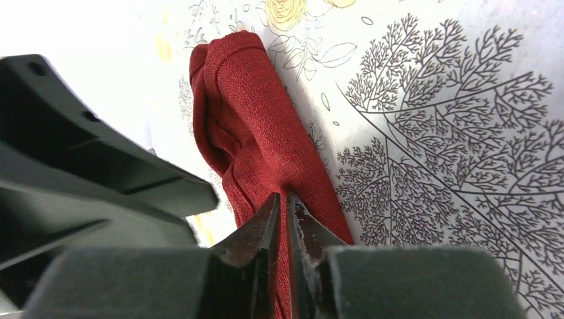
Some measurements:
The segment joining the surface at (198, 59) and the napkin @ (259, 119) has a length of 5.4 cm.
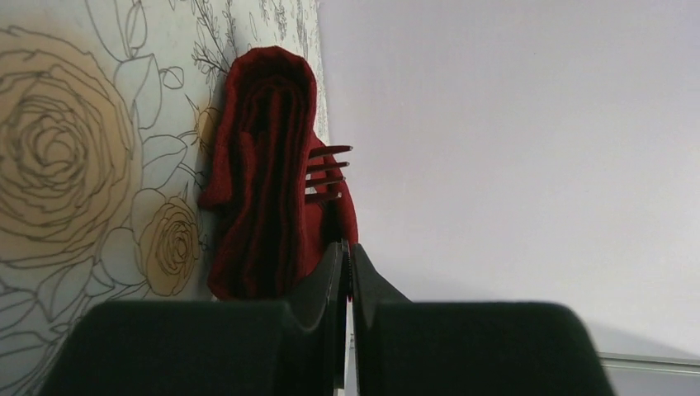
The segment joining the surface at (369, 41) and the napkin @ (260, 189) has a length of 22.2 cm.
